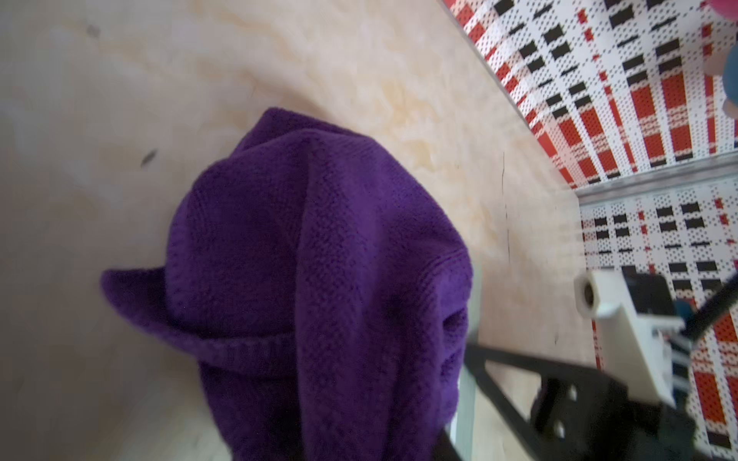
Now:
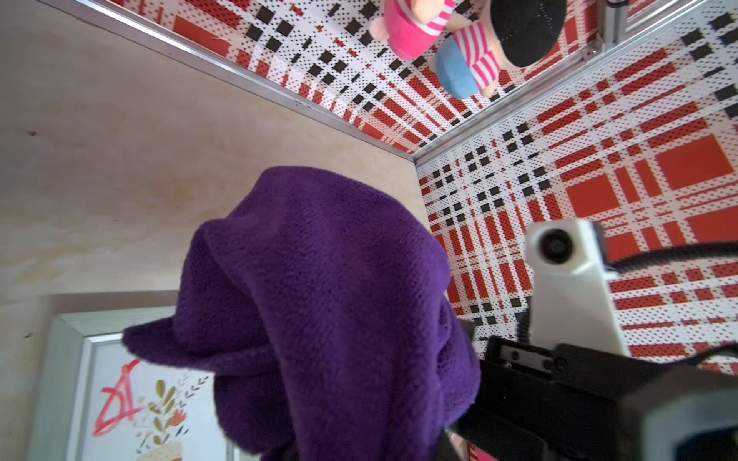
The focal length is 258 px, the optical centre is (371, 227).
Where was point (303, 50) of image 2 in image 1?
[533, 18]
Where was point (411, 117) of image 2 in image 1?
[604, 140]
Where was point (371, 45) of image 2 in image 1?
[620, 27]
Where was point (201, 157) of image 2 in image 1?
[425, 83]
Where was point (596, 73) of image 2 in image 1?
out of view
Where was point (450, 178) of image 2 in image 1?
[623, 231]
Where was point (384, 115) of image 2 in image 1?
[572, 128]
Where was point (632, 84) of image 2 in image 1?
out of view
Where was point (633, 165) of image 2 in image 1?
out of view
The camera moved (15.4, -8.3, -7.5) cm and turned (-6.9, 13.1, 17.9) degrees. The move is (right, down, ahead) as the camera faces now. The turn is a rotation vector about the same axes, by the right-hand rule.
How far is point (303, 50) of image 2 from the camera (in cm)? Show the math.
In image 1: (533, 18)
Lens distortion: small, but non-square pixels can throw off triangulation
Depth by eye ≈ 42.5 cm
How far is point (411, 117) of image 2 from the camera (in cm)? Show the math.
In image 1: (604, 140)
Lens distortion: small
With the camera's turn undone = (604, 140) rotated by (6.9, -13.1, -17.9) degrees = (488, 66)
Parallax in x = 488 - 411 = 77 px
Pixels from centre = 488 - 371 = 117 px
Depth = (focal length * move right - pixels from centre * move ahead) / parallax = (258 * 15.4 - 117 * (-7.5)) / 77 = (3973.2 - (-877.5)) / 77 = 4850.7 / 77 = 63.0 cm
